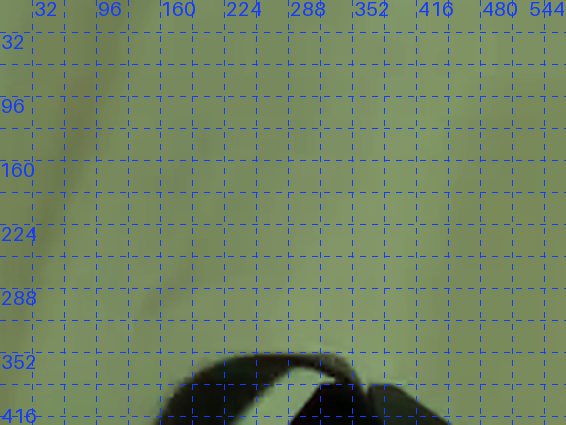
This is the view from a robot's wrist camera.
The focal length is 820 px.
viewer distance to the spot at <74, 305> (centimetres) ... 19.4
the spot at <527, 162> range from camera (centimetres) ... 22.5
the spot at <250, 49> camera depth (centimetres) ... 22.5
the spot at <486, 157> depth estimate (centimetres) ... 22.4
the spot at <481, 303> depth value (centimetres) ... 20.9
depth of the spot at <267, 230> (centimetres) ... 20.8
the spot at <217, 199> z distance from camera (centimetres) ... 20.8
